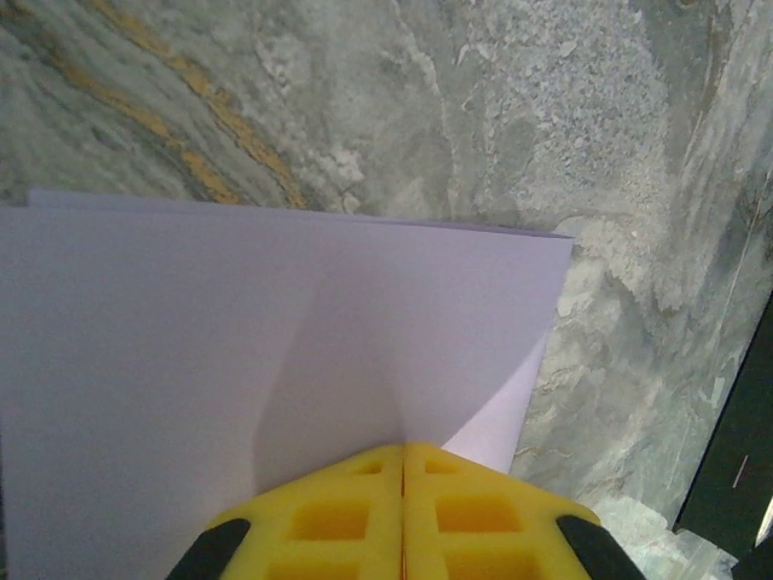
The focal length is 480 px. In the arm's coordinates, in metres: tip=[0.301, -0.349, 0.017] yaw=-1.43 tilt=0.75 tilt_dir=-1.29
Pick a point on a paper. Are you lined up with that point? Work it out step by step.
Paper: at (199, 359)
Going straight down, the gripper lands at: (396, 467)
Error right in the image ≈ -0.034 m
Error up in the image ≈ 0.036 m
Image right, in the arm's axes = (cos(yaw), sin(yaw)) = (cos(-1.43), sin(-1.43)) = (0.140, -0.990)
Image up, in the arm's axes = (-sin(yaw), cos(yaw)) = (0.990, 0.140)
Move = error right × image right + error up × image up = -0.034 × (0.140, -0.990) + 0.036 × (0.990, 0.140) = (0.031, 0.039) m
Target = tip + move = (0.301, -0.349) + (0.031, 0.039) = (0.332, -0.310) m
Length of the move = √(0.031² + 0.039²) = 0.050 m
Lined up (within 0.02 m)? 0.050 ≥ 0.02, so no
